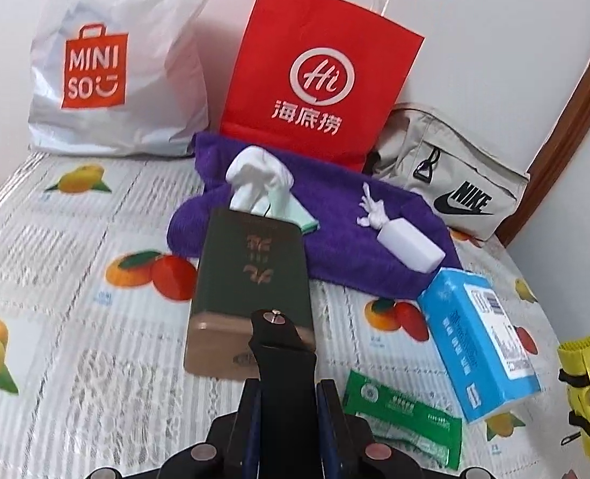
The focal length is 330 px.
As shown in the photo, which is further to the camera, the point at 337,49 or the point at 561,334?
the point at 561,334

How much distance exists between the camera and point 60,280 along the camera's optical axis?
0.741 feet

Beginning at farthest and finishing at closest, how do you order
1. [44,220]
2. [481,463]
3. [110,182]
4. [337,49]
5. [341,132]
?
[341,132], [337,49], [110,182], [44,220], [481,463]

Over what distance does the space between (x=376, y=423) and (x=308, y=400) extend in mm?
154

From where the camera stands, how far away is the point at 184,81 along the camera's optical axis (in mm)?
352

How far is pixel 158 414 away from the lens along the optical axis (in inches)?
7.00

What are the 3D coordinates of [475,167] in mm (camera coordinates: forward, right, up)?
(513, 315, 141)

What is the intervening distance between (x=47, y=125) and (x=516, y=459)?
2.236 ft

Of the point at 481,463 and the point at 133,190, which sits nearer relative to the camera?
the point at 481,463

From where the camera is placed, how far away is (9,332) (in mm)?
172

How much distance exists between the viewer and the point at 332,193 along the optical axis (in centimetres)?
47.7

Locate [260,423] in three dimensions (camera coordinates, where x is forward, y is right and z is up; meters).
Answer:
(0.094, -0.011, -0.059)

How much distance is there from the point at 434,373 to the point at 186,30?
0.452m

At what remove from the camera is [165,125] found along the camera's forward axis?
1.232 ft

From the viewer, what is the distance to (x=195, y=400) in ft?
0.641

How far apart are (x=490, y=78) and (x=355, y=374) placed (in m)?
0.642

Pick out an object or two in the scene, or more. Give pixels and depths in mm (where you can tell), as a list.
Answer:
- blue tissue pack (476, 340): 266 mm
- fruit-print tablecloth (24, 308): 192 mm
- pouch (588, 378)
- white Miniso bag (116, 57): 278 mm
- purple towel (337, 238)
- green packet (401, 421): 227 mm

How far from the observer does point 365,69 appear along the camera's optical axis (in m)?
0.405
